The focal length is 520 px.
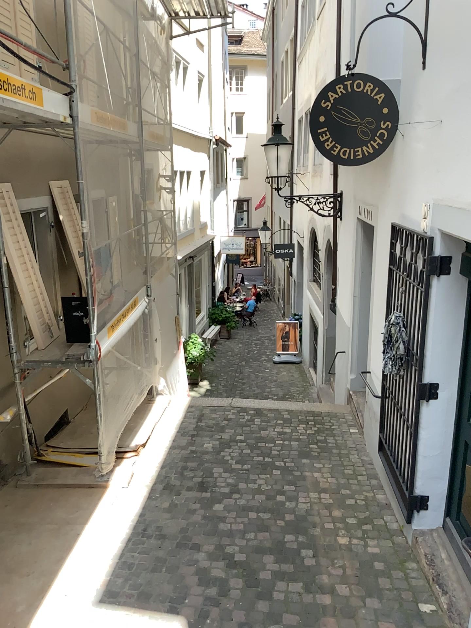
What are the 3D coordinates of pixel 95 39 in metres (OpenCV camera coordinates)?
(-1.20, -2.32, 4.45)

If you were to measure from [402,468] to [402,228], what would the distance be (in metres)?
1.86

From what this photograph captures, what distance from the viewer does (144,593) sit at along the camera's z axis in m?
3.25

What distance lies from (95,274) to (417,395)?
2900mm

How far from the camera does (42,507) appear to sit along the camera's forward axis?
428 cm

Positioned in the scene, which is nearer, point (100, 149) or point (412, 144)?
point (412, 144)

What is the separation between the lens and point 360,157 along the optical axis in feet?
11.9

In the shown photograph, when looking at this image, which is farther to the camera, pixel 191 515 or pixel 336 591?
pixel 191 515

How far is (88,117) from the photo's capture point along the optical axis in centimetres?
438

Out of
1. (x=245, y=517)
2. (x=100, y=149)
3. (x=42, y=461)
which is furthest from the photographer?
(x=42, y=461)

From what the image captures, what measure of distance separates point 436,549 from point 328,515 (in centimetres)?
91

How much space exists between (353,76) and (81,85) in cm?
213

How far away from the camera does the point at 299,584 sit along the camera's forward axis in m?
3.36

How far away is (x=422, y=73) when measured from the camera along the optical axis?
11.1 ft

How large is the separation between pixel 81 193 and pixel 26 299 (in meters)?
1.09

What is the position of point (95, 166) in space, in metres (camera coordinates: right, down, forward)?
(-1.22, -1.26, 4.55)

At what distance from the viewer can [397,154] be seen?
13.7ft

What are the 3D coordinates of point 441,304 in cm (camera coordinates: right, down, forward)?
(130, -5, 332)

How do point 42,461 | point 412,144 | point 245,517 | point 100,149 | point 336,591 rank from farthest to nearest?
point 42,461, point 100,149, point 245,517, point 412,144, point 336,591

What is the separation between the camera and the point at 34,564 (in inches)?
138

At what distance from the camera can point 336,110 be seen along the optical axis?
11.8 ft

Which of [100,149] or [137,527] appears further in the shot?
[100,149]

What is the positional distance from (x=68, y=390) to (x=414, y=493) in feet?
10.2
